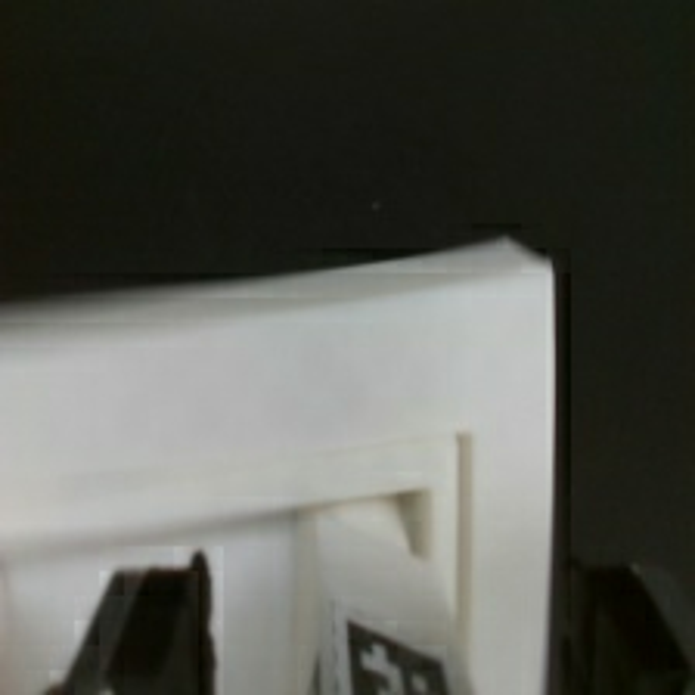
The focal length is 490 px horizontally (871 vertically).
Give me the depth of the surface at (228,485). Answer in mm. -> 119 millimetres.
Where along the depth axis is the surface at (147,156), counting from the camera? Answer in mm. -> 131 millimetres.
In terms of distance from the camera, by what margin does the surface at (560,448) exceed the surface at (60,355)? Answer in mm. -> 44 millimetres.
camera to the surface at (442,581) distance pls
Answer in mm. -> 128 millimetres.
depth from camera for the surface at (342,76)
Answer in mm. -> 134 millimetres.
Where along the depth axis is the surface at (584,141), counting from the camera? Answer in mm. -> 144 millimetres.
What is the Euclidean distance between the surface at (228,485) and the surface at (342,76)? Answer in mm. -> 68 millimetres.
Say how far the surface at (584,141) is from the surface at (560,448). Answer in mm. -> 53 millimetres.
